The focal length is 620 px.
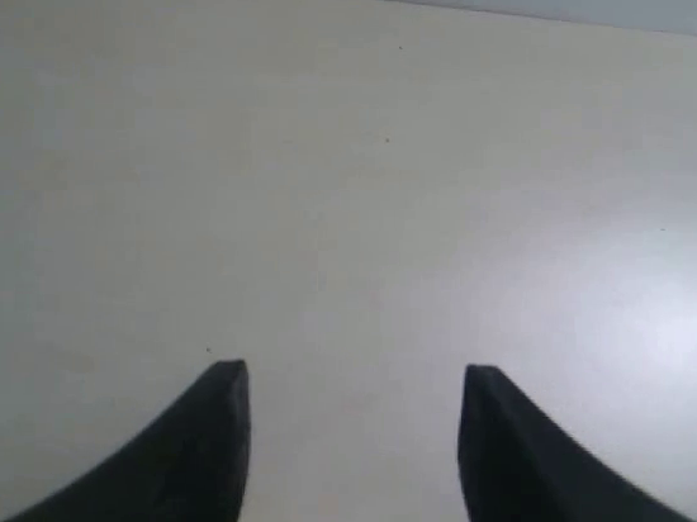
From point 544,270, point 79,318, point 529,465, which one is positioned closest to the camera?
point 529,465

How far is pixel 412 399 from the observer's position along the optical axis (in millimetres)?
275

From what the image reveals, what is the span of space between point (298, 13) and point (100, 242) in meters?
0.165

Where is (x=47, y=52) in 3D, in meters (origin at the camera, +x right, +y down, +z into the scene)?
(-0.115, -0.080, 0.240)

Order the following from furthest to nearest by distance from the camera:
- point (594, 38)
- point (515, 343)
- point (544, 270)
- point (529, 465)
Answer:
point (594, 38), point (544, 270), point (515, 343), point (529, 465)

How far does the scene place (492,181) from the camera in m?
0.356

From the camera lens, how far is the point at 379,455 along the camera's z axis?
25.8cm

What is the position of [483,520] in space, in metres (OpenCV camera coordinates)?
(0.022, 0.042, 0.104)

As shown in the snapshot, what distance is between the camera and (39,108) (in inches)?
9.12

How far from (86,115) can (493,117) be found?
23.6 cm

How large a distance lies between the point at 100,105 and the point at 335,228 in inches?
4.30

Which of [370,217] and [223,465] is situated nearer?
[223,465]

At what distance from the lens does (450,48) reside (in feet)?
1.238

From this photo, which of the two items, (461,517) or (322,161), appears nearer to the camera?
(461,517)

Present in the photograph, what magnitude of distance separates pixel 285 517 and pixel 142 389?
69mm

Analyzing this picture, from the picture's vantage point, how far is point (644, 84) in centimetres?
49.5

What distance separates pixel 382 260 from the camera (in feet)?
0.962

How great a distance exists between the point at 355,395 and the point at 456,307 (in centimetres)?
7.7

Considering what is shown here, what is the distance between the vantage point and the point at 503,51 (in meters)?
0.407

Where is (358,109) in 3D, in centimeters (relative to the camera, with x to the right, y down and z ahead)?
(0.5, -7.8, 31.9)

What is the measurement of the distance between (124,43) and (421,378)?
0.192m

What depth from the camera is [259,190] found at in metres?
0.270

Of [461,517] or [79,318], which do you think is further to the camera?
[461,517]
